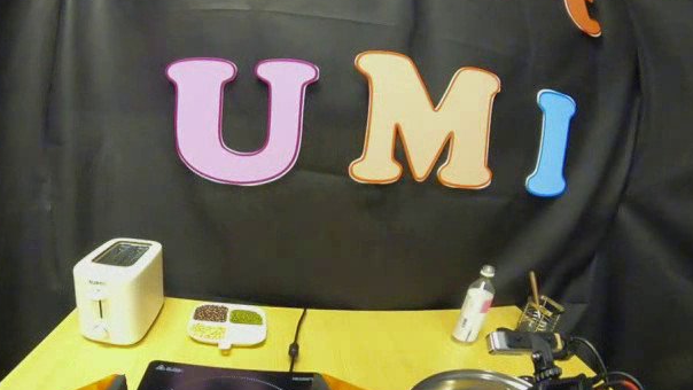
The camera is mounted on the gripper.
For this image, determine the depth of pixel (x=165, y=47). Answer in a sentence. Measured from the camera, pixel (x=165, y=47) is 66.0 cm away.
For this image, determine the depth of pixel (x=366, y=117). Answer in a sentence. Measured from the camera, pixel (x=366, y=117) is 75.4 cm away.
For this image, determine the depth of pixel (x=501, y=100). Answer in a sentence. Measured from the camera, pixel (x=501, y=100) is 80.8 cm away.
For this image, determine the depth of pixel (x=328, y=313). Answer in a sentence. Measured from the camera, pixel (x=328, y=313) is 79.9 cm away.
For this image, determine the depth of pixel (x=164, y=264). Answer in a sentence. Measured from the camera, pixel (x=164, y=264) is 72.2 cm away.
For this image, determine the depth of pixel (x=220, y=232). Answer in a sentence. Measured from the camera, pixel (x=220, y=232) is 73.7 cm away.
